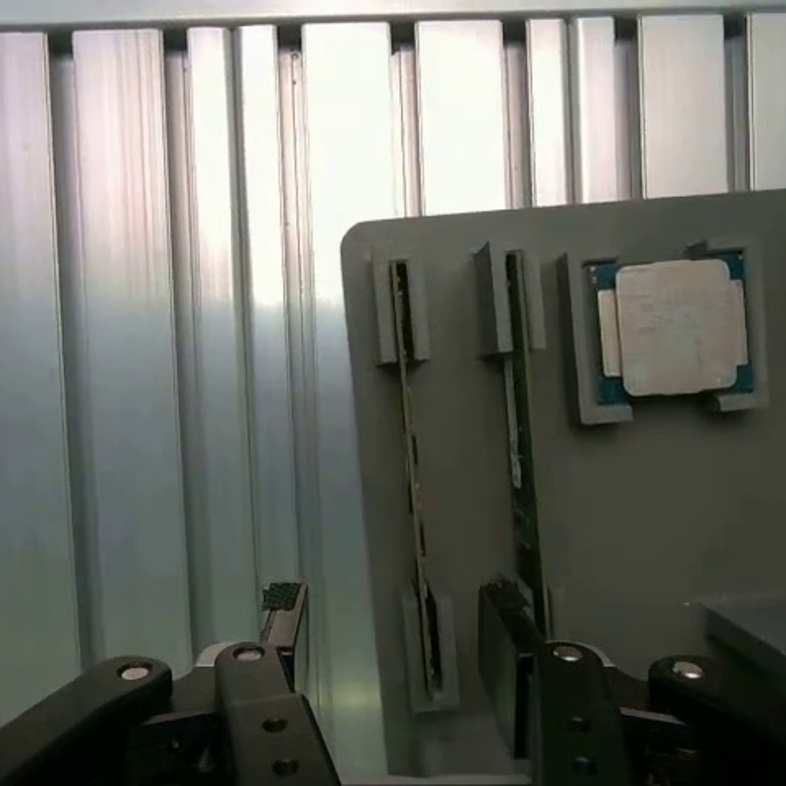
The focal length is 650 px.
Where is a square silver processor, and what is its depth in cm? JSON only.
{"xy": [677, 303], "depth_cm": 20.9}
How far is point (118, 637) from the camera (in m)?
0.226
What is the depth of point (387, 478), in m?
0.221
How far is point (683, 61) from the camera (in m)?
0.229
